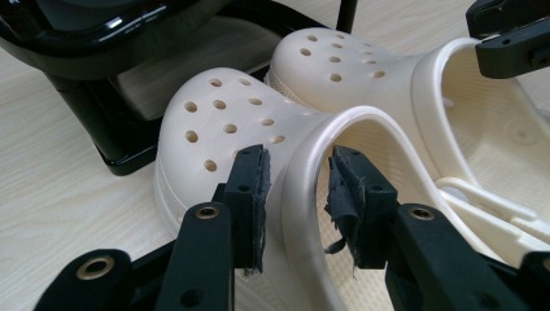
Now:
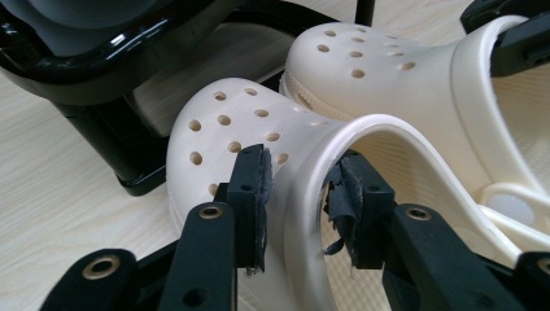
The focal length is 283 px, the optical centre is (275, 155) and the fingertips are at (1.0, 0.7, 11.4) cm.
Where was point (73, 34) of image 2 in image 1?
[74, 11]
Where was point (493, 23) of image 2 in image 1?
[448, 45]
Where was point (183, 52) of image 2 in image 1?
[176, 39]
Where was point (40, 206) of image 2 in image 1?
[17, 182]
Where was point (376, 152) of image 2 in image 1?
[360, 139]
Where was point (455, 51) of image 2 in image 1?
[417, 65]
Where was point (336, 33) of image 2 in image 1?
[318, 38]
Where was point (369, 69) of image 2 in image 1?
[345, 74]
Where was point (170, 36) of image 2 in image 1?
[167, 23]
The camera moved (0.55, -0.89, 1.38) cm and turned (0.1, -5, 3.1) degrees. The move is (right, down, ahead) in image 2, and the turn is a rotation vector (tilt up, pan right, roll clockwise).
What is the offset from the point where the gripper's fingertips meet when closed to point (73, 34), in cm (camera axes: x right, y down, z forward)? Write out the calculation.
Match in image 1: (74, 11)
Lens distortion: small
Corrected for the turn = (74, 11) rotated by (-0.1, 5, -3.1) degrees = (102, 29)
Parallax in x = 102 - 73 = 29 px
Pixels from centre = 102 - 275 = -173 px
Depth = (focal length * move right - pixels from centre * move ahead) / parallax = (283 * 0.55 - (-173) * 1.38) / 29 = (155.65 - (-238.74)) / 29 = 394.39 / 29 = 13.6 cm
Right of the camera = (x - centre x) * depth / focal length = (73 - 275) * 13.6 / 283 = -9.7 cm
Down from the camera = (y - centre y) * depth / focal length = (34 - 155) * 13.6 / 283 = -5.8 cm
From the fingertips = (right, down, depth) - fingertips = (-9.7, -5.8, 13.6) - (1.0, 0.7, 11.4) = (-10.7, -6.5, 2.2) cm
Between the fingers? no
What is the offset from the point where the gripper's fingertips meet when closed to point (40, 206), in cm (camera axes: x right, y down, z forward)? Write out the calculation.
Match in image 1: (17, 182)
Lens distortion: small
Corrected for the turn = (17, 182) rotated by (-0.1, 5, -3.1) degrees = (61, 193)
Parallax in x = 61 - 40 = 21 px
Pixels from centre = 61 - 275 = -214 px
Depth = (focal length * move right - pixels from centre * move ahead) / parallax = (283 * 0.55 - (-214) * 1.38) / 21 = (155.65 - (-295.32)) / 21 = 450.97 / 21 = 21.5 cm
Right of the camera = (x - centre x) * depth / focal length = (40 - 275) * 21.5 / 283 = -17.9 cm
Down from the camera = (y - centre y) * depth / focal length = (206 - 155) * 21.5 / 283 = 3.9 cm
From the fingertips = (right, down, depth) - fingertips = (-17.9, 3.9, 21.5) - (1.0, 0.7, 11.4) = (-18.9, 3.2, 10.1) cm
Between the fingers? no
